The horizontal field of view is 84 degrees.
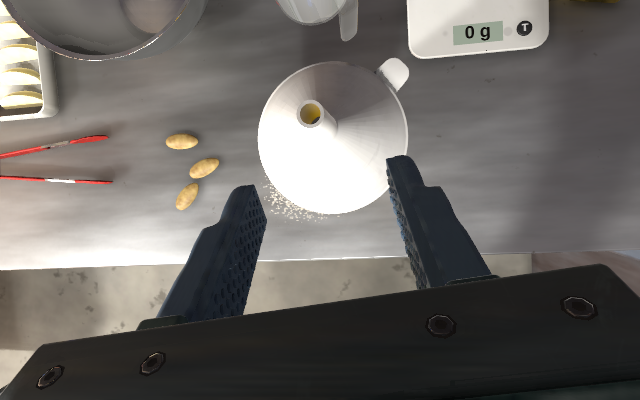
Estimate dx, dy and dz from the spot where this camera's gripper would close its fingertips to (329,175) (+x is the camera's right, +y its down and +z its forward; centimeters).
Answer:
(0.5, -1.2, 7.9)

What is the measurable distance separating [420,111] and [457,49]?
8.6 centimetres

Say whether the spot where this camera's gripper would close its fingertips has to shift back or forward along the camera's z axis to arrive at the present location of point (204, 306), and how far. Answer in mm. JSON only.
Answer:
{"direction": "back", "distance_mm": 60}

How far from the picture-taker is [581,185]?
46.2 cm

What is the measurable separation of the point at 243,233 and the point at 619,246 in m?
0.54

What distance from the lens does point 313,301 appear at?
144.8 centimetres

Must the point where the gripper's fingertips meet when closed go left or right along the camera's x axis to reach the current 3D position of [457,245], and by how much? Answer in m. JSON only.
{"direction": "right", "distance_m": 0.034}

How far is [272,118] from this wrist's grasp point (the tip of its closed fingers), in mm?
121

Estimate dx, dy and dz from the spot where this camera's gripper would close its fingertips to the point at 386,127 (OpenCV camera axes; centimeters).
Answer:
(4.4, -4.6, 8.9)

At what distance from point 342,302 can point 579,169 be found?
0.52 metres

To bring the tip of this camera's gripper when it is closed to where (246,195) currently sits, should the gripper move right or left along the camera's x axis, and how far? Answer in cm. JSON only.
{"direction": "left", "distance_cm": 3.1}

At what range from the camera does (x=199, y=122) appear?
513mm

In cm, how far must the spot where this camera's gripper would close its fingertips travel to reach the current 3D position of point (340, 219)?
35.1

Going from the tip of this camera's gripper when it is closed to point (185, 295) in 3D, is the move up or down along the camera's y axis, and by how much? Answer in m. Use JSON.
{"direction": "down", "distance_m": 0.030}

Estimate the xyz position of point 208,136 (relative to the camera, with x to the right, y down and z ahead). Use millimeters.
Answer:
(-162, -92, 513)

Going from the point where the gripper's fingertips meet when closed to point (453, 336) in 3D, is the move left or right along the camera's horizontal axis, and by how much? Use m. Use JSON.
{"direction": "right", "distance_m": 0.019}

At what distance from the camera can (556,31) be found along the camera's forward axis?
0.45m

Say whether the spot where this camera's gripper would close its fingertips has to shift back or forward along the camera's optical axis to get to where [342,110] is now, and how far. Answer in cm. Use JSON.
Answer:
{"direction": "forward", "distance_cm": 5.9}

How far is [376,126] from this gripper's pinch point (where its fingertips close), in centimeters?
9.8

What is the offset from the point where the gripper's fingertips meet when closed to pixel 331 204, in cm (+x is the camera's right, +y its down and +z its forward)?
(0.7, 0.7, 11.0)
